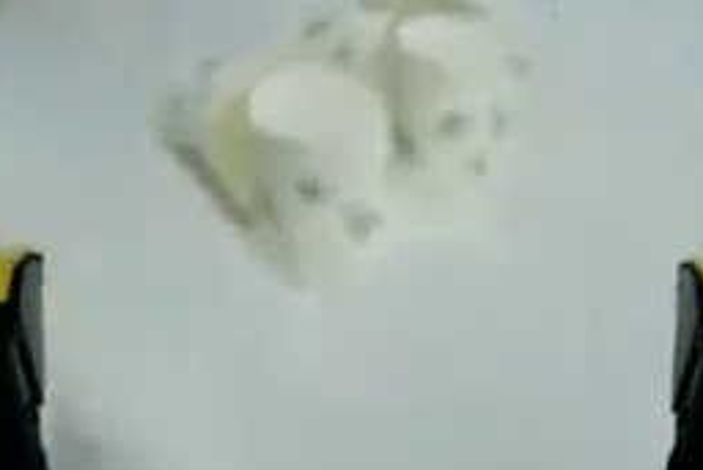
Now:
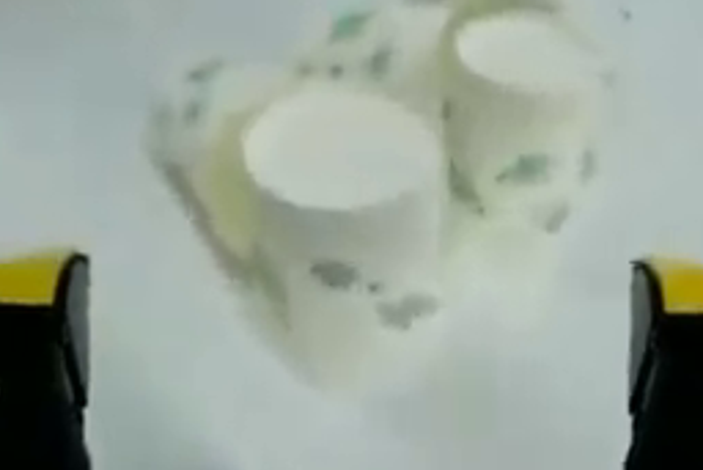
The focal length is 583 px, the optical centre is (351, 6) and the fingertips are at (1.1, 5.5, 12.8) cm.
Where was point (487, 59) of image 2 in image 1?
[420, 47]
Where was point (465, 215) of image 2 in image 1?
[408, 169]
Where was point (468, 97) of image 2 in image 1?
[407, 76]
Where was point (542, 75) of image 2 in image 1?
[467, 62]
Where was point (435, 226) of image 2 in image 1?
[386, 180]
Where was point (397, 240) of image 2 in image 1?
[362, 196]
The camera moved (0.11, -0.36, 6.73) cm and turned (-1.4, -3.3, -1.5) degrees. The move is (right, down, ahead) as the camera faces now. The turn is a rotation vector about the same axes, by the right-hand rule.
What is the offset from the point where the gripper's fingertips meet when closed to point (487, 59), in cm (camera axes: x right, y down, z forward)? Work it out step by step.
In image 1: (420, 47)
Lens distortion: small
Corrected for the turn = (420, 47) rotated by (1.4, 3.3, 1.5) degrees = (453, 35)
Shift in x = 453 - 487 = -34 px
Pixels from centre = 453 - 351 = 102 px
Depth = (focal length · move right - pixels from centre · move ahead) / shift = (583 · 0.11 - 102 · 6.73) / (-34) = (64.13 - 686.46) / (-34) = -622.33 / (-34) = 18.3 cm
Right of the camera = (x - centre x) · depth / focal length = (487 - 351) · 18.3 / 583 = 4.3 cm
Down from the camera = (y - centre y) · depth / focal length = (59 - 6) · 18.3 / 583 = 1.7 cm
Offset = (right, down, depth) - fingertips = (4.3, 1.7, 18.3) - (1.1, 5.5, 12.8) = (3.2, -3.8, 5.5) cm
If I closed now, would that point be between the fingertips? no
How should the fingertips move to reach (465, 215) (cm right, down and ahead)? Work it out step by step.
In image 1: (408, 169)
Lens distortion: too large to triangulate
Depth ≈ 19.4 cm
Right of the camera ≈ 4.0 cm
Down from the camera ≈ 7.4 cm
Offset = (right, down, depth) - fingertips = (4.0, 7.4, 19.4) - (1.1, 5.5, 12.8) = (2.9, 1.9, 6.6) cm
If I closed now, would that point be between the fingertips? no
